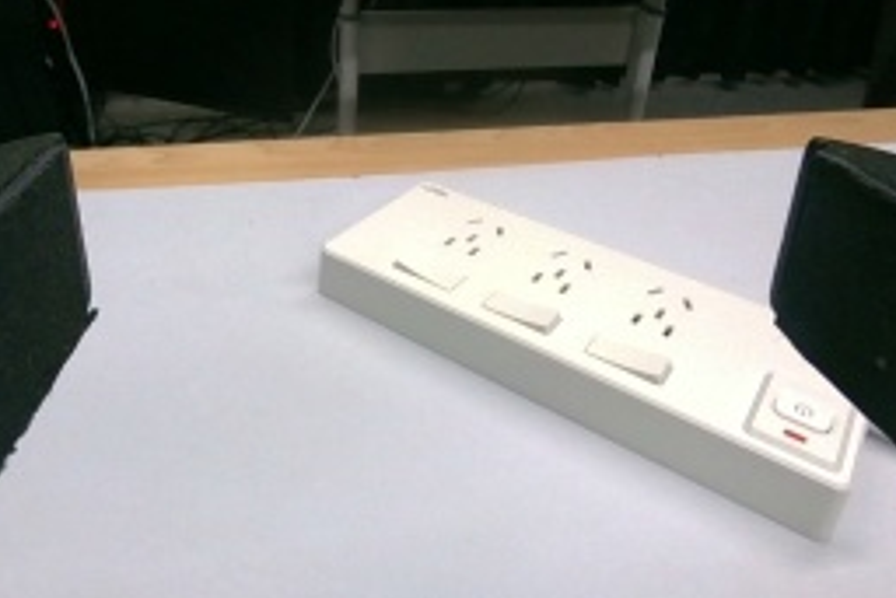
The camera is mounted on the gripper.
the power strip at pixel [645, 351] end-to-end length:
21.2 centimeters
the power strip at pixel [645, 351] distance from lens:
28.5 centimeters
